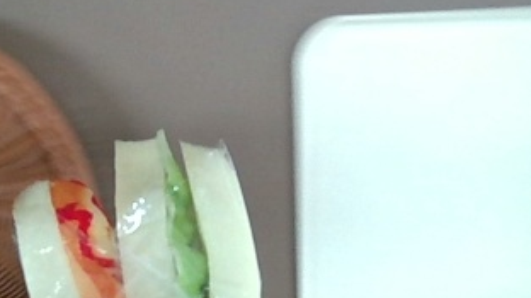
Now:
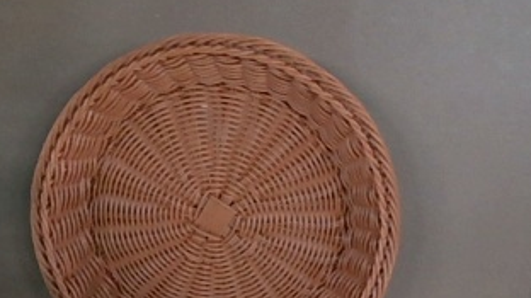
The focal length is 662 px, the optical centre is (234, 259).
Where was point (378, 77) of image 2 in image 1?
[55, 23]
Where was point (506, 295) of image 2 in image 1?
[262, 234]
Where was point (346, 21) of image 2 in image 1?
out of view
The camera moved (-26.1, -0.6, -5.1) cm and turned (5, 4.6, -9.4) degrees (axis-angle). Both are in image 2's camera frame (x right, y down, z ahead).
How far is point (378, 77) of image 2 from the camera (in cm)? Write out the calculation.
Same point in image 1: (55, 23)
Lens distortion: small
With the camera's turn undone = (55, 23) rotated by (-5, -4.6, 9.4) degrees = (39, 52)
Parallax in x = 39 - 378 = -339 px
Pixels from centre = 39 - 234 = -195 px
Depth = (focal length * move right - pixels from centre * move ahead) / parallax = (662 * (-26.1) - (-195) * (-5.1)) / (-339) = (-17278.2 - 994.5) / (-339) = -18272.7 / (-339) = 53.9 cm
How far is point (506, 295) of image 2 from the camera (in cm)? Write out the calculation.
Same point in image 1: (262, 234)
Lens distortion: small
With the camera's turn undone = (262, 234) rotated by (-5, -4.6, 9.4) degrees = (208, 292)
Parallax in x = 208 - 506 = -298 px
Pixels from centre = 208 - 234 = -26 px
Depth = (focal length * move right - pixels from centre * move ahead) / parallax = (662 * (-26.1) - (-26) * (-5.1)) / (-298) = (-17278.2 - 132.6) / (-298) = -17410.8 / (-298) = 58.4 cm
